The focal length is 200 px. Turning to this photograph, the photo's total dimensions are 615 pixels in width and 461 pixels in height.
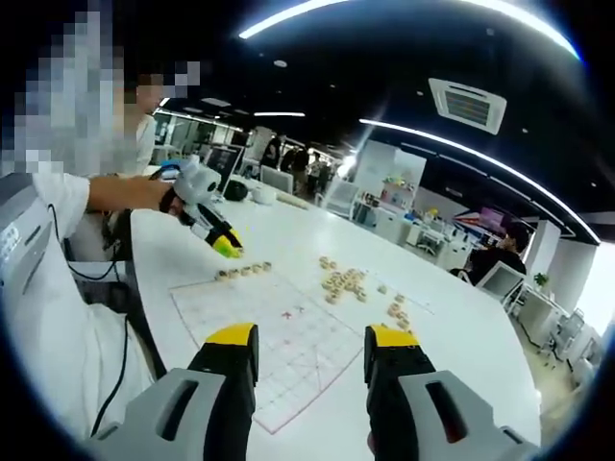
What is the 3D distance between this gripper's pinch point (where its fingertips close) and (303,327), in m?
0.23

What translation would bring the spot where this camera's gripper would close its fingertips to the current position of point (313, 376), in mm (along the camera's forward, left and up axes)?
(104, 8, -145)

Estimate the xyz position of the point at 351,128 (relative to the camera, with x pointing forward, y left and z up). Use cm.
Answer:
(465.5, -102.6, 268.8)

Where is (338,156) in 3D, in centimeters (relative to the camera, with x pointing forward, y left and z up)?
(486.9, -69.7, 194.9)

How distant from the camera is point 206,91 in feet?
12.28

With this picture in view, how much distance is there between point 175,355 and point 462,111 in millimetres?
3035

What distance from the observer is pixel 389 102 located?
2.69 meters

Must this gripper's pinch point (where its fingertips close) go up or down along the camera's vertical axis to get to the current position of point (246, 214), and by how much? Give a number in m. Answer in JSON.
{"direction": "up", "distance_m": 0.130}

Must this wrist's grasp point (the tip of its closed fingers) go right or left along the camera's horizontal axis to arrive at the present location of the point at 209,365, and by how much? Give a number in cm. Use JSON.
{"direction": "left", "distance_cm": 5.3}

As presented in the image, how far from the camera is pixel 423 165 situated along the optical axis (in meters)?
3.67

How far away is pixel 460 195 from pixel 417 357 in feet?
19.41

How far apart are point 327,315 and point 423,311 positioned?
0.31 metres

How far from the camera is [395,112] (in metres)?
3.00

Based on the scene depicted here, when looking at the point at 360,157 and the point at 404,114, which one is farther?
the point at 360,157

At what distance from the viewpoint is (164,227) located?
468 mm

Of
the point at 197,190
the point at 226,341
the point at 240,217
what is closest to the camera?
the point at 226,341

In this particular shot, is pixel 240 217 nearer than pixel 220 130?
Yes

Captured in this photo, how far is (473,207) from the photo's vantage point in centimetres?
419.6

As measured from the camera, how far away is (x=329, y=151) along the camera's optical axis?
487.8 centimetres

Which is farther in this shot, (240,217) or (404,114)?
(404,114)

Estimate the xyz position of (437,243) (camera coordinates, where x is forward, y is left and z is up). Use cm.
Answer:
(441.6, -319.5, -27.3)

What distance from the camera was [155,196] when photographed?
1.006ft

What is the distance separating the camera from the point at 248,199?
41.91 inches

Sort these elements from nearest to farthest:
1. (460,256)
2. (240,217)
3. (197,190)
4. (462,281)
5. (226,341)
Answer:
(226,341), (197,190), (240,217), (462,281), (460,256)

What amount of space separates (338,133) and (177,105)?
15.655ft

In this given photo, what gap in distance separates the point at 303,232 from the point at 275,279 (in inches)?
15.23

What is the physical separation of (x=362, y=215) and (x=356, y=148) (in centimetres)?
208.4
